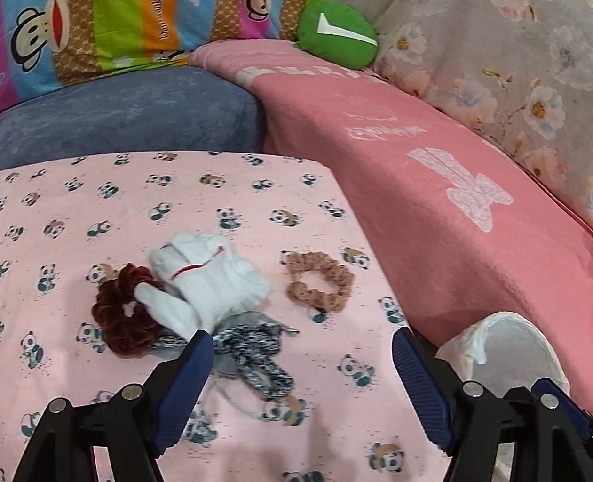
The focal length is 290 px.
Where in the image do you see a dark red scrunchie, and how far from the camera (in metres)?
(122, 314), 0.201 metres

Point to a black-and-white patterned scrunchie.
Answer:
(256, 352)

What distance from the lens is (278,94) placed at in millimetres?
624

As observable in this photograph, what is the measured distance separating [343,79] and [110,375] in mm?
912

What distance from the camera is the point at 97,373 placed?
181 mm

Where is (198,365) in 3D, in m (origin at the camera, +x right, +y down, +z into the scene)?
(-0.036, 0.045, 0.095)

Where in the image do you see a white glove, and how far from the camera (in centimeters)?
(207,280), 21.8 centimeters

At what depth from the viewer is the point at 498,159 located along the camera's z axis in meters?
0.723

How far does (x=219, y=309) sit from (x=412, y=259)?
364 mm

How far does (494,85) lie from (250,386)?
3.568ft

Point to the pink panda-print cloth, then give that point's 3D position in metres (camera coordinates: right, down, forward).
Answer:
[70, 371], at (-0.196, 0.108, 0.173)

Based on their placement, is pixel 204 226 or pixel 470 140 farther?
pixel 470 140

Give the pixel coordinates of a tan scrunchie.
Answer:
[319,283]

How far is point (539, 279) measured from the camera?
1.192ft

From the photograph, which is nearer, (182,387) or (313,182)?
(182,387)

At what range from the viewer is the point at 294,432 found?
0.638 ft

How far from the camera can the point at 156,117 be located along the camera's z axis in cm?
53.8

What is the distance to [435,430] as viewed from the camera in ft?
0.217

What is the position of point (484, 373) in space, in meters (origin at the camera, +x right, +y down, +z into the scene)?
(0.328, 0.228, 0.387)

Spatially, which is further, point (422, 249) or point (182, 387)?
point (422, 249)

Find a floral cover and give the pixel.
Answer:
(556, 42)

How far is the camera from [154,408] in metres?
0.065

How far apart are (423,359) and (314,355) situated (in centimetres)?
17.3
